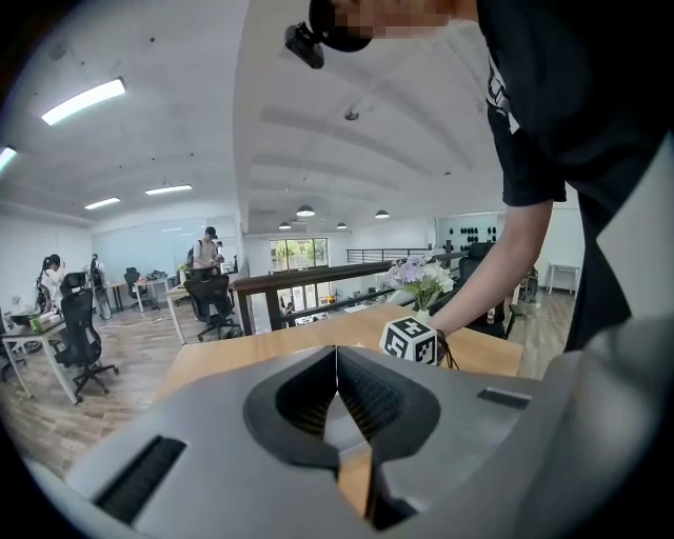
Tell me the distance from the camera to the point at x=405, y=137. Round it. Use a full sentence. The camera sees the point at x=405, y=137 at a depth of 2.9 m.
Tell me the distance from the camera to the point at x=294, y=335. Round it. Use a full sentence. The camera sees the point at x=294, y=335 at a depth of 0.7 m.
Tell me the distance from the camera to the point at x=282, y=210. Round it. Use a full sentence. The camera sees the point at x=282, y=210 at a depth of 6.5 m.
